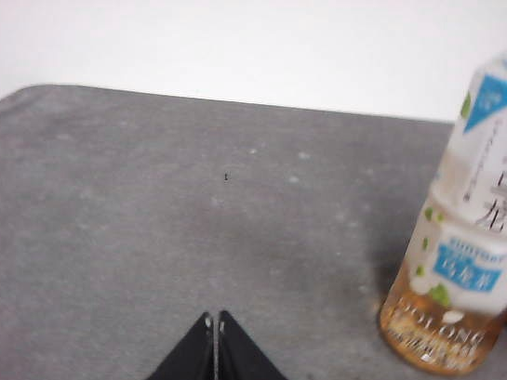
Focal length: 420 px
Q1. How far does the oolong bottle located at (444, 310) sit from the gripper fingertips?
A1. 0.178 m

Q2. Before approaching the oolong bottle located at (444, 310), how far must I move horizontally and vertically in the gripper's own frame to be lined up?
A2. right: 0.130 m, down: 0.061 m

